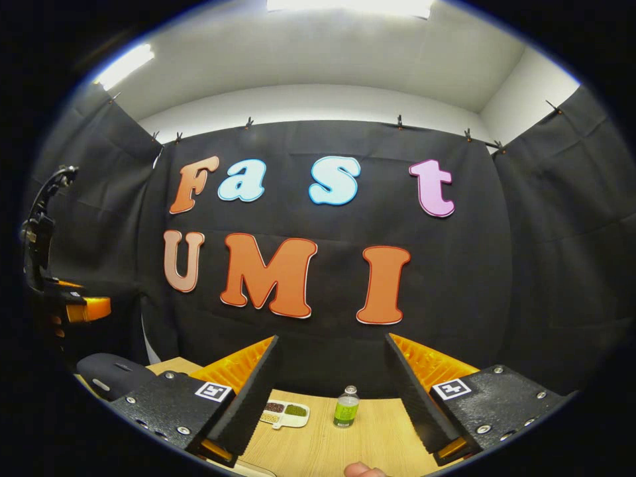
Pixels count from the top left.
The spot at [387, 305] is at a depth of 0.65 m.
The spot at [293, 163] is at a depth of 0.84 m.
The spot at [469, 109] is at a depth of 1.53 m.
The spot at [440, 254] is at a depth of 0.67 m.
The spot at [324, 273] is at a depth of 0.71 m.
The spot at [191, 242] is at a depth of 0.76 m.
The camera is separated from the spot at [324, 308] by 0.68 m.
The actual distance between the spot at [293, 163] and the spot at [469, 109] is close to 2.39 m.
